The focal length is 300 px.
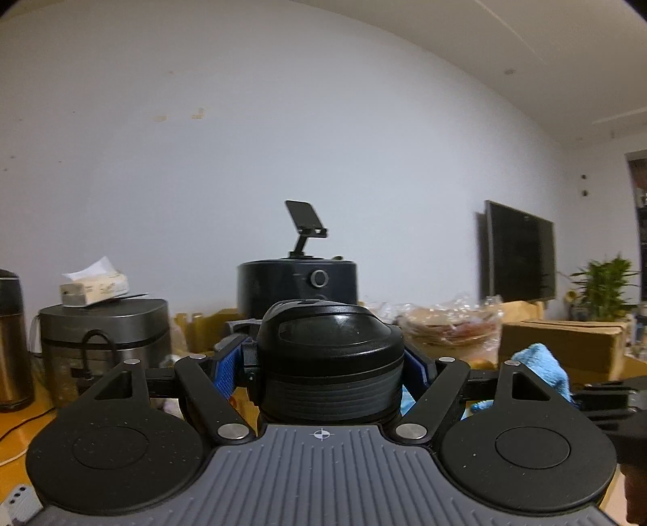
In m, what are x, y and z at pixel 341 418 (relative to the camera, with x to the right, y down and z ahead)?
(0.007, 0.051, 0.098)

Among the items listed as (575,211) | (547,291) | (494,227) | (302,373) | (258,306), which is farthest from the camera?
(575,211)

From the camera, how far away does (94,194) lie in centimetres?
74.4

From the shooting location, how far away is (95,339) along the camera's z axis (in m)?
0.336

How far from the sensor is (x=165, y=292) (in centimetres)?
84.5

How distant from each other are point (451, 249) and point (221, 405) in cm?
142.8

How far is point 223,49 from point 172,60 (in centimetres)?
20.9

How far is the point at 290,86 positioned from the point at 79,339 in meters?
1.106

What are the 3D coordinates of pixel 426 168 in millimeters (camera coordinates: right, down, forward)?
(484, -482, 1280)

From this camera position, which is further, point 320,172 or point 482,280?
point 482,280

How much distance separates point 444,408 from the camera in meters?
0.065

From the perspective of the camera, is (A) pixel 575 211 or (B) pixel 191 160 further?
(A) pixel 575 211

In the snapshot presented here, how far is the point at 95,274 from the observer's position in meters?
0.446

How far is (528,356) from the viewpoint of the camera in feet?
0.676

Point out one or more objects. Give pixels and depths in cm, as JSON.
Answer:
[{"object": "tissue box", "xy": [95, 286], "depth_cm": 40.9}]

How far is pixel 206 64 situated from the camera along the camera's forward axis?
34.81 inches

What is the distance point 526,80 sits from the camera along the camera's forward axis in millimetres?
1389

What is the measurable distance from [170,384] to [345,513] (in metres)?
0.071
